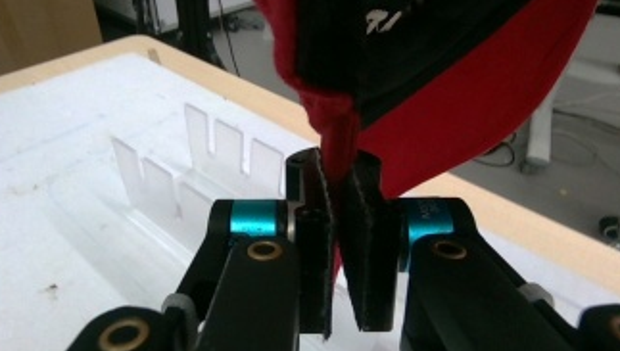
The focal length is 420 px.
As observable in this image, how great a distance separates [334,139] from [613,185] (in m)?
1.649

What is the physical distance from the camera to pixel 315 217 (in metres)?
0.085

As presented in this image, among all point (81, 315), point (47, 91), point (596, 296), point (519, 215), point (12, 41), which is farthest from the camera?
point (12, 41)

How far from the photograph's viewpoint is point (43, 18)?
1.622 meters

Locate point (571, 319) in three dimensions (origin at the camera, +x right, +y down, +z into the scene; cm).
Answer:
(16.5, 9.1, 27.5)

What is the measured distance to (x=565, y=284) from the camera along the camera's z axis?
29.5 centimetres

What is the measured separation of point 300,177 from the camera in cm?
11.4

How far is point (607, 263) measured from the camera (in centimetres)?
33.4

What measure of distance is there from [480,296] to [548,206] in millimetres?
1444

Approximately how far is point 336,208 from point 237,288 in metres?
0.051

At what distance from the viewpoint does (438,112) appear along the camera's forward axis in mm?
147

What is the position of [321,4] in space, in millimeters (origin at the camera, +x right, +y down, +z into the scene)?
(2, -29, 71)

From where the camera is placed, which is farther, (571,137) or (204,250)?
(571,137)

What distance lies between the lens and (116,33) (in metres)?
2.060

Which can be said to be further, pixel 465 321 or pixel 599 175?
pixel 599 175

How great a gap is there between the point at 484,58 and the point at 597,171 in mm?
1633

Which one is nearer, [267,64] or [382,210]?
[382,210]

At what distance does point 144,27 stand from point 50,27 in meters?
0.383

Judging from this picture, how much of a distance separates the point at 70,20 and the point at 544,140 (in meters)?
1.924

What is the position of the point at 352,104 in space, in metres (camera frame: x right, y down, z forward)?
(0.009, -0.015, 0.087)

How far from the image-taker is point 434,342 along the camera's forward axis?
0.224 feet

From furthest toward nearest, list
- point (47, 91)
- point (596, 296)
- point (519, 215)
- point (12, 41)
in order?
point (12, 41), point (47, 91), point (519, 215), point (596, 296)

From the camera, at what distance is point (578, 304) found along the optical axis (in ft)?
0.930
